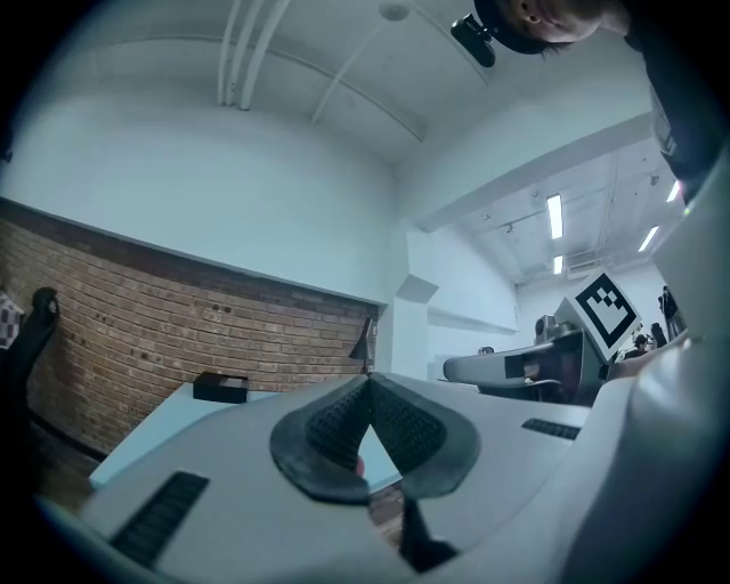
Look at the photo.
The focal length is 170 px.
| farther from viewpoint the black box at (x=220, y=388) vs the point at (x=510, y=189) | point at (x=510, y=189) |
| closer one (the point at (x=245, y=396), the point at (x=329, y=226)) | point at (x=245, y=396) |
| 3D distance between the point at (x=411, y=295) and the black box at (x=220, y=388) (inches) | 54 |
| the point at (x=411, y=295) z distance from camera (inches) | 55 |
